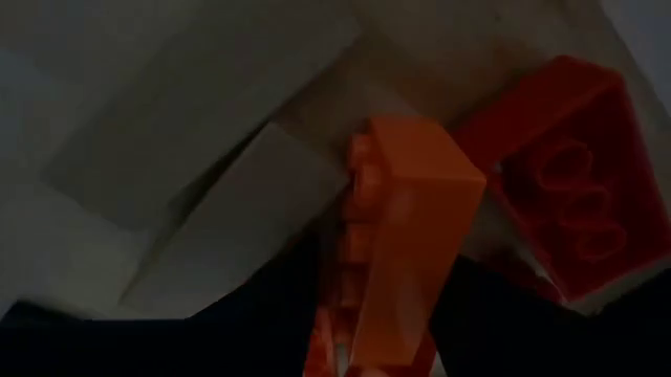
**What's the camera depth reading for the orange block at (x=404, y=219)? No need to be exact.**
70 millimetres

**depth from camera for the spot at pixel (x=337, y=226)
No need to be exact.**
99 millimetres

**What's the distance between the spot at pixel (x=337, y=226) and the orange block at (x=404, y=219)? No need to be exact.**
33 millimetres

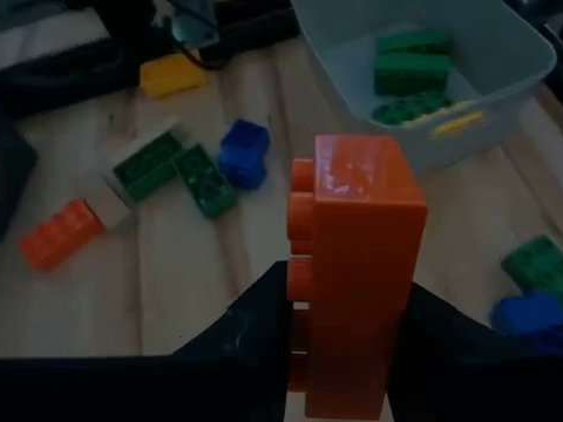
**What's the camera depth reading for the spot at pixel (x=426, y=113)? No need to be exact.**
316 millimetres

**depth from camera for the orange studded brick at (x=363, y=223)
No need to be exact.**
66 millimetres

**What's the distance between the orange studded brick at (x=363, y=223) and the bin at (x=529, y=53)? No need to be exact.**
281 millimetres

